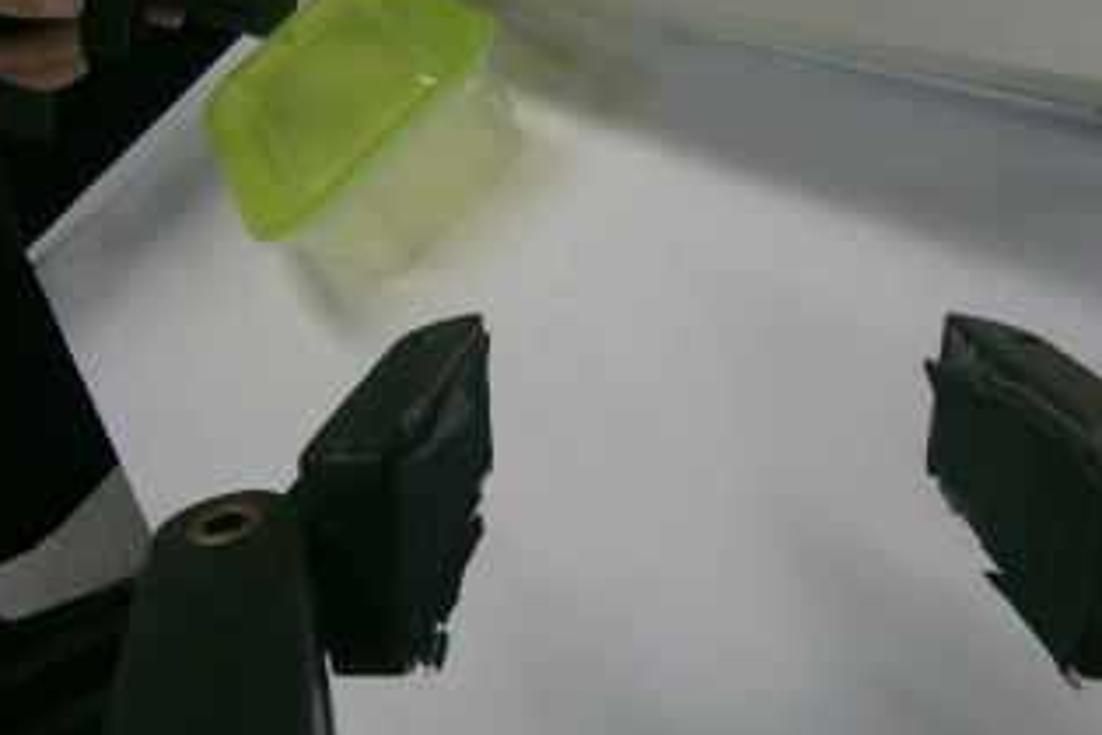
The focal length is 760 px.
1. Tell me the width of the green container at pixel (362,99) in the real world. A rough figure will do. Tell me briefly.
The real-world width of the green container at pixel (362,99) is close to 11 centimeters.
